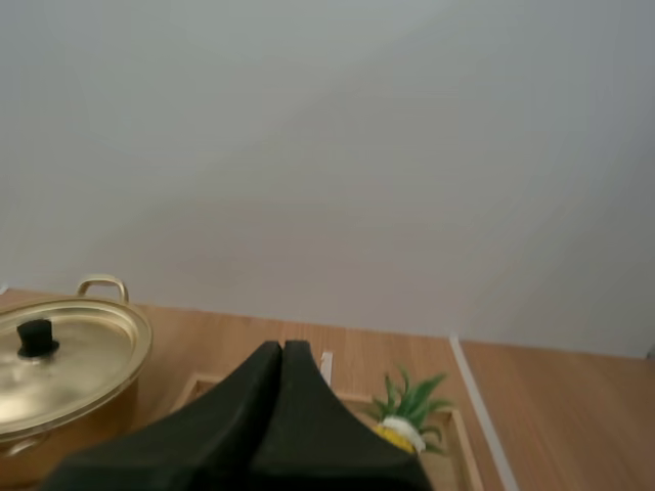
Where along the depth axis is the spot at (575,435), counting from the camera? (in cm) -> 39.2 cm.
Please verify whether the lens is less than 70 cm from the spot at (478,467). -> Yep.
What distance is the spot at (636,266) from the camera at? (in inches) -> 18.8 in.
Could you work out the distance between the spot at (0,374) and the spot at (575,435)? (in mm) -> 510 mm.
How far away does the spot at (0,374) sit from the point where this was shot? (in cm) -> 29.4 cm.
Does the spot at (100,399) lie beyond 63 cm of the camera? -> Nope.
